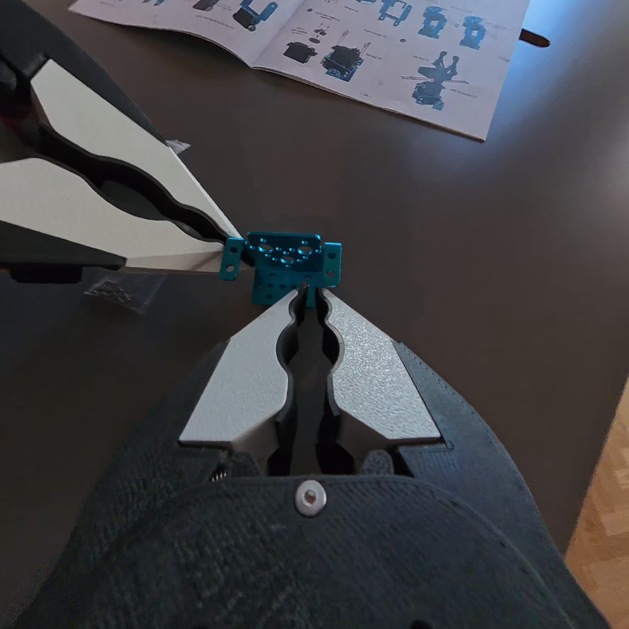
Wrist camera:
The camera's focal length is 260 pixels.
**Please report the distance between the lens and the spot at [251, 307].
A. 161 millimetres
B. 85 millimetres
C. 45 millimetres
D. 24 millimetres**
A

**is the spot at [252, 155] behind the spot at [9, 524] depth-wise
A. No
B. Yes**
B

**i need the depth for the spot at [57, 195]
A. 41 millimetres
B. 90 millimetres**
B

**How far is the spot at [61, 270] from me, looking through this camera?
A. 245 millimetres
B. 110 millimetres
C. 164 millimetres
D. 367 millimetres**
B

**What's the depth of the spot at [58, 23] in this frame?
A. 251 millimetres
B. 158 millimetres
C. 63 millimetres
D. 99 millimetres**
A

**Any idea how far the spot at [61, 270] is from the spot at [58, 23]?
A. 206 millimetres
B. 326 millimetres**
B

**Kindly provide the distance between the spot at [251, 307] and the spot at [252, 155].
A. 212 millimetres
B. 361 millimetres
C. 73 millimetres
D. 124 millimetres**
D

